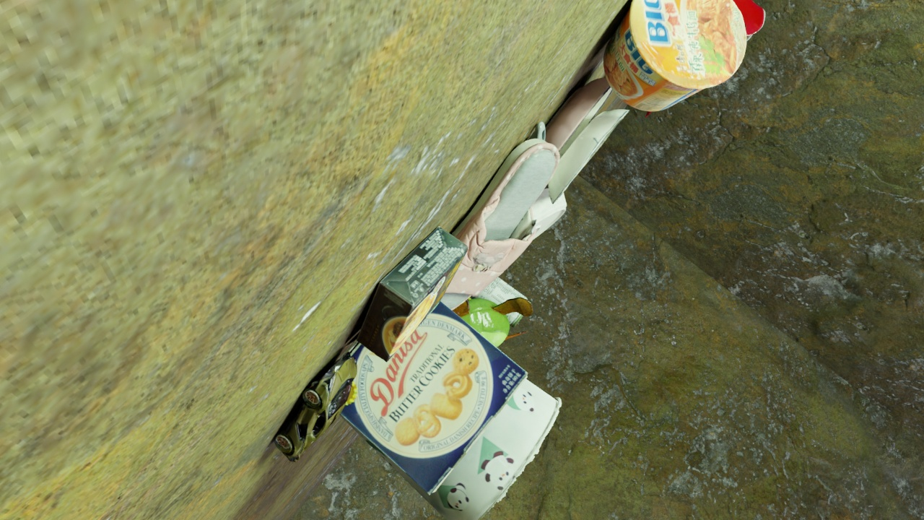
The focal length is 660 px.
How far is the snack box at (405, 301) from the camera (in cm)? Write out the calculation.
Opposite edges: (455, 237), (362, 345)
Actual span across the line of sight ≈ 15.2 cm
Apparent span = √((455 − 362)² + (345 − 237)²) = 143 px
Distance = focal length × actual span ÷ apparent span = 660 × 15.2 ÷ 143 = 70.2 cm
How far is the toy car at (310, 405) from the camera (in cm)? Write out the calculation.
Opposite edges: (355, 360), (280, 450)
Actual span across the line of sight ≈ 13.0 cm
Apparent span = √((355 − 280)² + (450 − 360)²) = 117 px
Distance = focal length × actual span ÷ apparent span = 660 × 13.0 ÷ 117 = 73.3 cm
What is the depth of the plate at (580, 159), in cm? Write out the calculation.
Opposite edges: (624, 108), (550, 199)
Actual span across the line of sight ≈ 18.5 cm
Apparent span = √((624 − 550)² + (199 − 108)²) = 117 px
Distance = focal length × actual span ÷ apparent span = 660 × 18.5 ÷ 117 = 104.4 cm
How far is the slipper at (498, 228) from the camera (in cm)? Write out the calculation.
Opposite edges: (555, 147), (445, 305)
Actual span across the line of sight ≈ 24.5 cm
Apparent span = √((555 − 445)² + (305 − 147)²) = 193 px
Distance = focal length × actual span ÷ apparent span = 660 × 24.5 ÷ 193 = 83.8 cm
